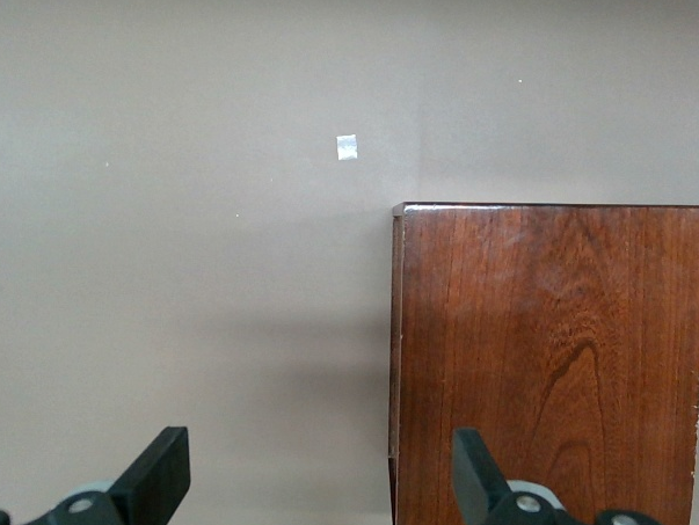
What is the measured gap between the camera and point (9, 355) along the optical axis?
60.8 centimetres

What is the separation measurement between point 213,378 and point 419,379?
12.99 inches

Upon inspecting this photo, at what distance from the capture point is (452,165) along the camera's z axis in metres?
0.563

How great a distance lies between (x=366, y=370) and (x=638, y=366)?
31.5cm

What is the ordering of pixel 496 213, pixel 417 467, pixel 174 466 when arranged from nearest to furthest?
1. pixel 174 466
2. pixel 496 213
3. pixel 417 467

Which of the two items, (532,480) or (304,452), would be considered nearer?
(532,480)

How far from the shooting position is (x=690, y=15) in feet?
1.760

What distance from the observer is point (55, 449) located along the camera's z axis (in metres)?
0.618

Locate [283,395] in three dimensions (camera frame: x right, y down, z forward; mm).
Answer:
(-88, 179, 599)

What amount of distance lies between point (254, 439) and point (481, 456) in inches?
21.37

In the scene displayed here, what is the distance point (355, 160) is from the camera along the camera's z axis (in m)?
0.567

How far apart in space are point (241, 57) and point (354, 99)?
149 millimetres

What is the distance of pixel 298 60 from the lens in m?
0.557

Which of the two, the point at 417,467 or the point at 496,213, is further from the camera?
the point at 417,467

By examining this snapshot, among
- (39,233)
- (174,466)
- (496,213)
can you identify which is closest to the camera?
(174,466)

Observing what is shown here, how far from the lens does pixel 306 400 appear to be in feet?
1.963

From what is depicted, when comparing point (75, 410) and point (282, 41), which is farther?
point (75, 410)

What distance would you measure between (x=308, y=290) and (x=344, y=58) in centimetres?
29.3

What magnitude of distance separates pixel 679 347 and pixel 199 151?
55.1cm

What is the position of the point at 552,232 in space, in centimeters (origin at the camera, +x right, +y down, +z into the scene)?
(16.6, -2.5, 36.6)

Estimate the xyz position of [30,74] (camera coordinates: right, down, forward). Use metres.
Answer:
(-0.405, -0.238, 0.570)

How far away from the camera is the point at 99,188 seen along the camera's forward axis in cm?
58.1

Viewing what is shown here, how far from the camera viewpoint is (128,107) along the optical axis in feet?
1.868
